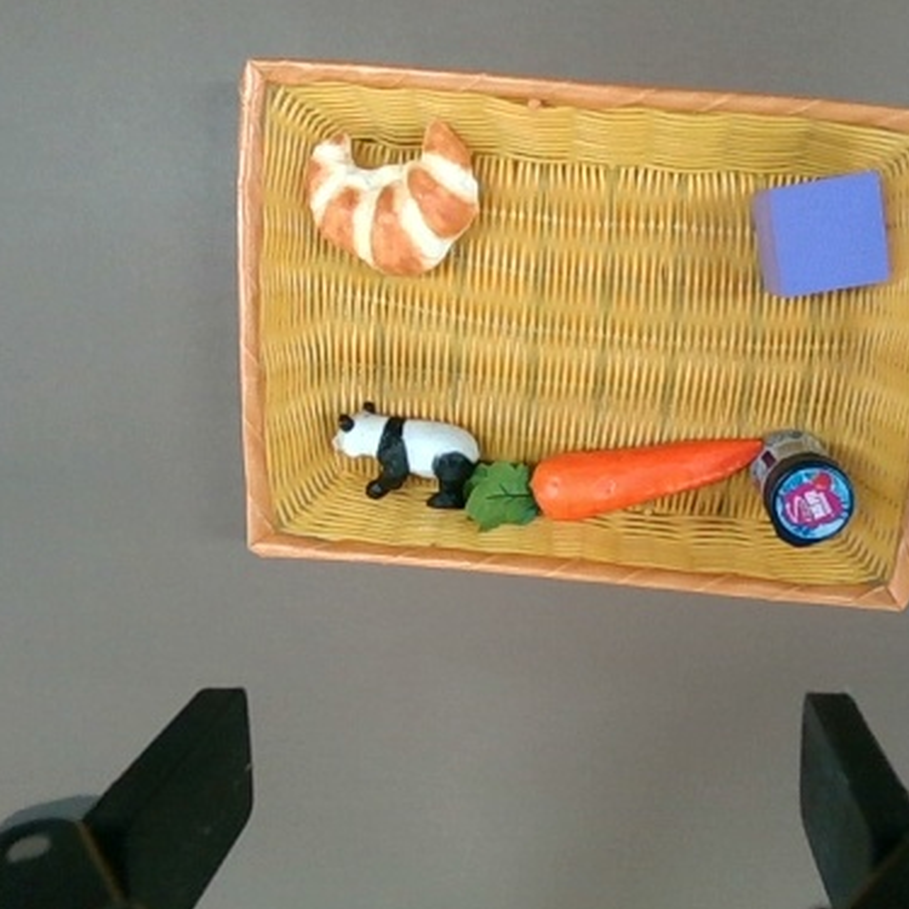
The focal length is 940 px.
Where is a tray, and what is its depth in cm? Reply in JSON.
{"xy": [905, 532], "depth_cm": 53.7}
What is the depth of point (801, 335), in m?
0.583
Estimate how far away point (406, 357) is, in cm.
59.6
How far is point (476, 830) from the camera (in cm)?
65.1
